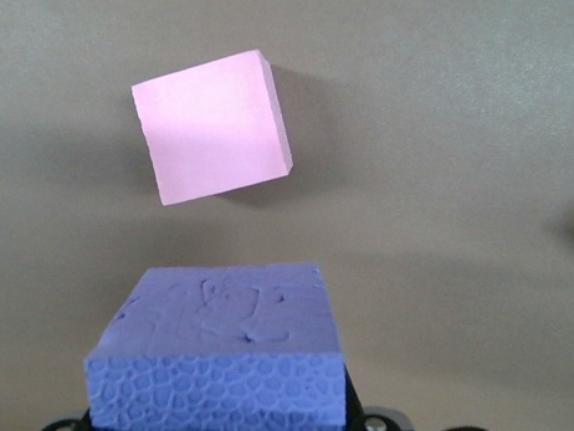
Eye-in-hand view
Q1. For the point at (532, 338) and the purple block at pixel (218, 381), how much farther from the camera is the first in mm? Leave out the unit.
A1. 183

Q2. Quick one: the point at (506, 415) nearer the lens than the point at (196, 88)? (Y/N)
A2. N

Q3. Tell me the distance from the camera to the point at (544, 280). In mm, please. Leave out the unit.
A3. 283

